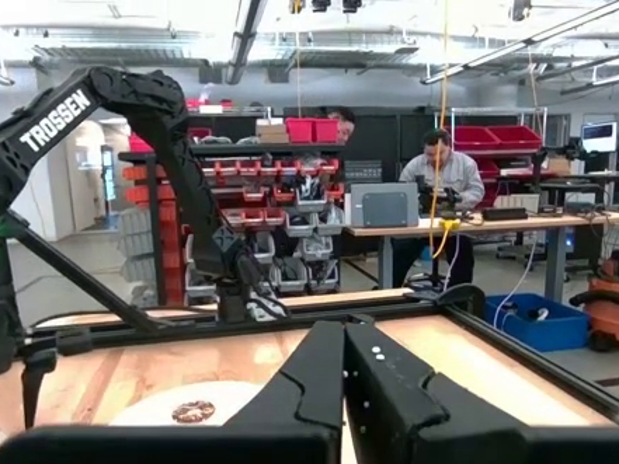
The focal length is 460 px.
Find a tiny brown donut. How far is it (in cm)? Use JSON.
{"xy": [192, 412], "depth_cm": 47.3}
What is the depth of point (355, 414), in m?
0.09
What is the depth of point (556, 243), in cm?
269.4
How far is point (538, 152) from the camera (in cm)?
320.2
